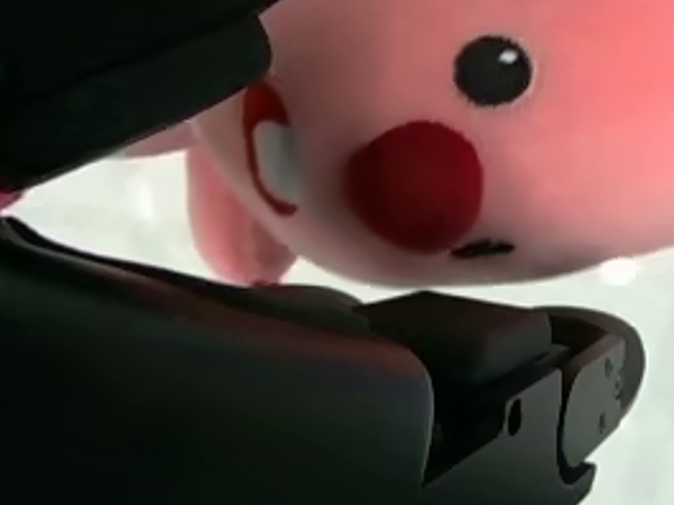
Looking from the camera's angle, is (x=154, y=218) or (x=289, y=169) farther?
(x=154, y=218)

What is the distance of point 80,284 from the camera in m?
0.067

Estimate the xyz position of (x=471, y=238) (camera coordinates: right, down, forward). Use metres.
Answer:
(0.018, -0.002, 0.138)

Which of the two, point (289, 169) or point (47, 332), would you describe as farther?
point (289, 169)

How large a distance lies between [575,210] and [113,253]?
0.232 meters

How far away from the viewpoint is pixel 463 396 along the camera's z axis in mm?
112

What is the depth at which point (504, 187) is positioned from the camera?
136 millimetres

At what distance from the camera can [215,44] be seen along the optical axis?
8.5 cm

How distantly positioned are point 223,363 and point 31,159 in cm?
2.2

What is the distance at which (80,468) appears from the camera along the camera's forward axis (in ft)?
0.220

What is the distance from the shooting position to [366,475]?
83 millimetres

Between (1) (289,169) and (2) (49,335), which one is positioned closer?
(2) (49,335)

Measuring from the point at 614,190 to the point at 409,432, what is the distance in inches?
2.48

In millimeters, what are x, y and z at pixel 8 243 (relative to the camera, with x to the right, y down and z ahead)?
(-20, -1, 66)

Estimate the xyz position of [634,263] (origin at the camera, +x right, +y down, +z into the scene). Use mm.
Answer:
(91, 4, 303)

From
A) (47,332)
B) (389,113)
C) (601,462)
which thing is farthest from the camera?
(601,462)

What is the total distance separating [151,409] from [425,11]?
0.242 ft

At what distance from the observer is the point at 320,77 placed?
0.132 meters

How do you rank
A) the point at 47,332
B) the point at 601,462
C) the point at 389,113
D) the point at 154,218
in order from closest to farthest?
the point at 47,332
the point at 389,113
the point at 154,218
the point at 601,462

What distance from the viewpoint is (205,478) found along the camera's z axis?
0.073 m

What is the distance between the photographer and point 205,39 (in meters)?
0.084

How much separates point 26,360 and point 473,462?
2.18 inches
